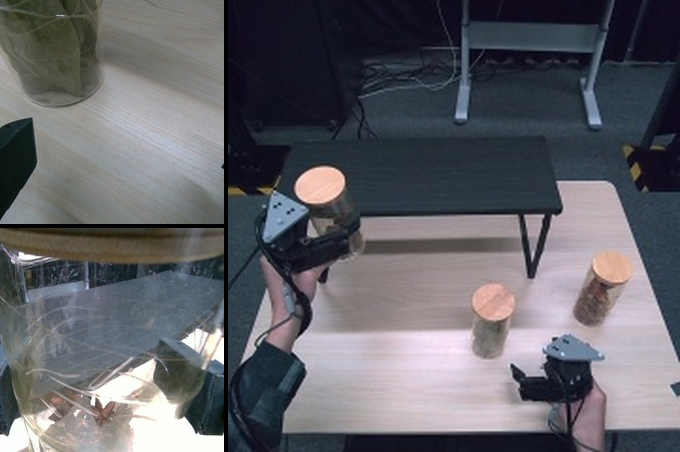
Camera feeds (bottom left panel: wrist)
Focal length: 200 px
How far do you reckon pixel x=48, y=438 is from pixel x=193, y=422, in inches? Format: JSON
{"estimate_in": 2.3}
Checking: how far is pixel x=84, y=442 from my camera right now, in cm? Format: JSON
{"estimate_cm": 7.1}
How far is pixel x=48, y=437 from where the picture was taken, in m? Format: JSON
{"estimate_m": 0.072}
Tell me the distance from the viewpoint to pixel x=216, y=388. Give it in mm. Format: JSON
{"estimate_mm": 79}
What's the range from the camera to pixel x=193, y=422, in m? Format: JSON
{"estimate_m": 0.087}
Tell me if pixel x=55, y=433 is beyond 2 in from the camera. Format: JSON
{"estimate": true}
